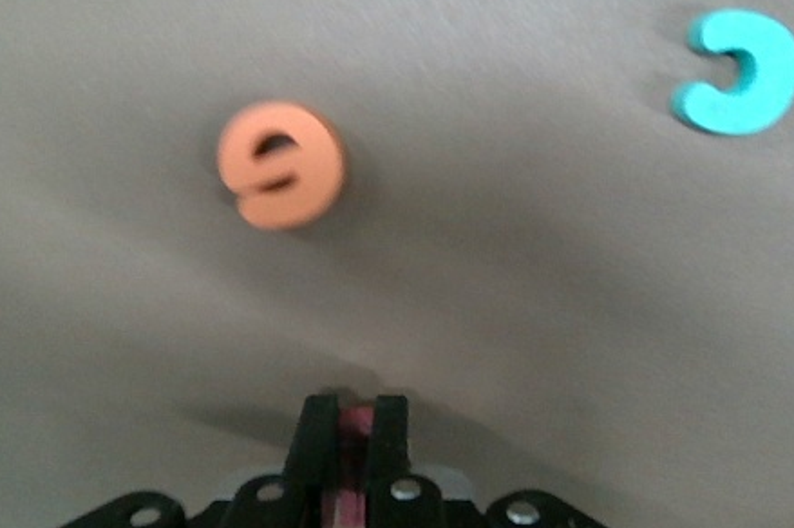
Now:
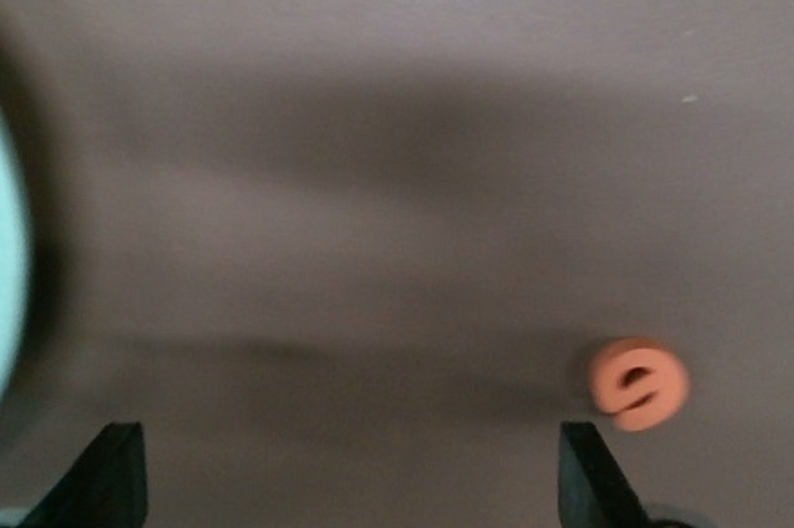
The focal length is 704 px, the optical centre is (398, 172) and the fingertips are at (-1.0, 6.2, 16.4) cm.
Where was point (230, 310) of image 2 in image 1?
out of view
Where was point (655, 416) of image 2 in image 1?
[293, 212]
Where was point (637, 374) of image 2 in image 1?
[277, 144]
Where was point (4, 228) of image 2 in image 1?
out of view
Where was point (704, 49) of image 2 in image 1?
out of view
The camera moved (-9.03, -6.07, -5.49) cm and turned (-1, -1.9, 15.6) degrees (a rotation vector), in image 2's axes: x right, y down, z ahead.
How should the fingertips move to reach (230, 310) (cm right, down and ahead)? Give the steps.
Match in image 1: out of view, so can't triangulate
Depth by eye: about 20.7 cm
Right of the camera = (x - centre x) * depth / focal length = (230 - 398) * 20.7 / 704 = -4.9 cm
Down from the camera = (y - centre y) * depth / focal length = (310 - 172) * 20.7 / 704 = 4.1 cm
Offset = (right, down, depth) - fingertips = (-4.9, 4.1, 20.7) - (-1.0, 6.2, 16.4) = (-3.9, -2.1, 4.3) cm
If I closed now, would that point be between the fingertips? no
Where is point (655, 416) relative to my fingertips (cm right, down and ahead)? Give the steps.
Match in image 1: (293, 212)
Lens distortion: small
Corrected for the turn = (293, 212) rotated by (1, 1.9, -15.6) degrees = (329, 223)
Shift in x = 329 - 655 = -326 px
Pixels from centre = 329 - 398 = -69 px
Depth = (focal length * move right - pixels from centre * move ahead) / shift = (704 * (-9.03) - (-69) * (-5.49)) / (-326) = (-6357.12 - 378.81) / (-326) = -6735.93 / (-326) = 20.7 cm
Right of the camera = (x - centre x) * depth / focal length = (655 - 398) * 20.7 / 704 = 7.6 cm
Down from the camera = (y - centre y) * depth / focal length = (416 - 172) * 20.7 / 704 = 7.2 cm
Offset = (right, down, depth) - fingertips = (7.6, 7.2, 20.7) - (-1.0, 6.2, 16.4) = (8.6, 1.0, 4.3) cm
If I closed now, would that point be between the fingertips? no
